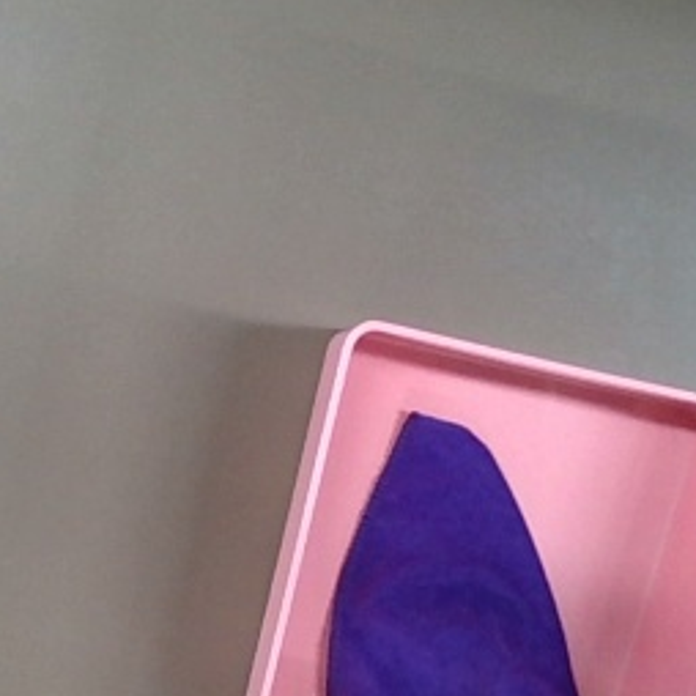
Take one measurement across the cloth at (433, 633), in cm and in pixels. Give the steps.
Real size ≈ 13.4 cm
Edges: (326, 659), (555, 604)
Size in the image = √((555 - 326)² + (659 - 604)²) = 236 px
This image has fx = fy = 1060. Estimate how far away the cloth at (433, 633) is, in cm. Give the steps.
Distance from the camera = focal length · real size / size in the image = 1060 · 13.4 / 236 = 60.2 cm
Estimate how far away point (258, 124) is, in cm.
56.2
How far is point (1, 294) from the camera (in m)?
0.572
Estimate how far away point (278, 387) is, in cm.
59.1
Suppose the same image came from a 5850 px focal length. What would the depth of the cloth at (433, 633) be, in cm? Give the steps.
Distance from the camera = focal length · real size / size in the image = 5850 · 13.4 / 236 = 332.2 cm
